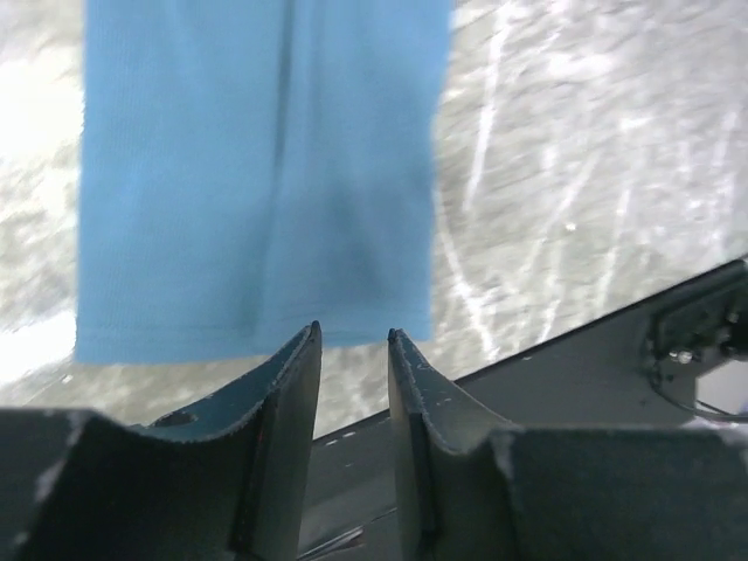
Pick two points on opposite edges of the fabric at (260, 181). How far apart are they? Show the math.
Physical span ≈ 17.0 cm
Edges: (82, 181), (433, 181)
Span in the image = 433 - 82 = 351 px
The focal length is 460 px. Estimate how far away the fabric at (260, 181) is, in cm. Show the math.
Distance from the camera = focal length · physical span / span in the image = 460 · 17.0 / 351 = 22.3 cm
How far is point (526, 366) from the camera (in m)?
0.311
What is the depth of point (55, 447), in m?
0.032
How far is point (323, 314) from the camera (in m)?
0.248
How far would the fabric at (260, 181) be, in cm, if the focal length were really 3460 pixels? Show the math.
Distance from the camera = focal length · physical span / span in the image = 3460 · 17.0 / 351 = 167.6 cm
